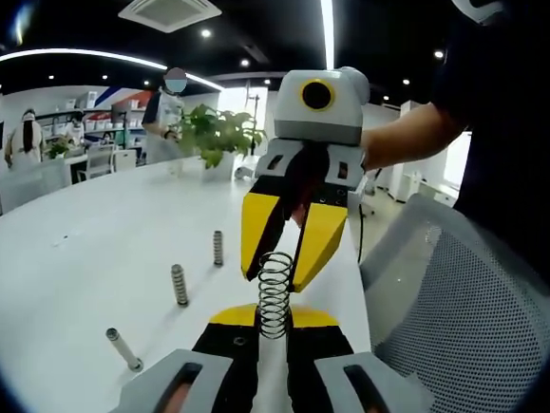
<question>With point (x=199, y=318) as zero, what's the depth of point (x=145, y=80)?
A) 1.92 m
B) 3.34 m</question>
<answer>B</answer>
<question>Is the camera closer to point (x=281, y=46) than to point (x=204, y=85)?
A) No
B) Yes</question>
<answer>B</answer>
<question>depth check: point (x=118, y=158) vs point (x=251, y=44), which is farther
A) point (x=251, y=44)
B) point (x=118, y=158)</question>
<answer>A</answer>
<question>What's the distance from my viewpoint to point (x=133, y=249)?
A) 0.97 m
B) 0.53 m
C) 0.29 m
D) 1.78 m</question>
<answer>C</answer>
